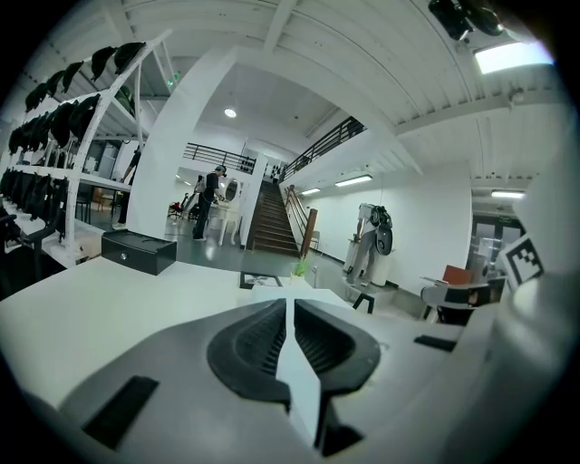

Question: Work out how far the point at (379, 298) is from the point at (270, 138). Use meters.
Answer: roughly 7.56m

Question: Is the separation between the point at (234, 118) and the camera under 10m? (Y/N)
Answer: Y

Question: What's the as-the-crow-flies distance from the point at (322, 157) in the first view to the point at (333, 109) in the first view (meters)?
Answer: roughly 3.37m

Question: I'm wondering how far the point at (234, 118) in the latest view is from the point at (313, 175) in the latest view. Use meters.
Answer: roughly 5.17m

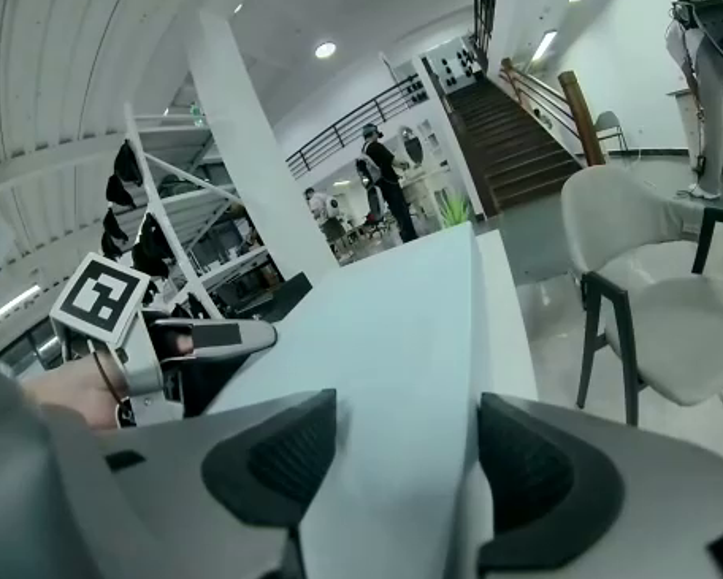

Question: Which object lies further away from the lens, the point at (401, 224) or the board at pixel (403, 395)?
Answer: the point at (401, 224)

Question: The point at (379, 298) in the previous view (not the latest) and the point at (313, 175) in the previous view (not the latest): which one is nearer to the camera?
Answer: the point at (379, 298) in the previous view (not the latest)

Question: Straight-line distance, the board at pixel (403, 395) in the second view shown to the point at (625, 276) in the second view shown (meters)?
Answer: roughly 0.75m

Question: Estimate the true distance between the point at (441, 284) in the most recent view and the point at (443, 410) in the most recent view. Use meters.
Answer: roughly 0.08m

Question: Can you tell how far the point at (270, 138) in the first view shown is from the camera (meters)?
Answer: roughly 6.00m

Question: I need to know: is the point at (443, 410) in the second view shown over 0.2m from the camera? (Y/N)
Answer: N

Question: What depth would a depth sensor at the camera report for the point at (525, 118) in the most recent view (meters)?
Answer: roughly 2.84m

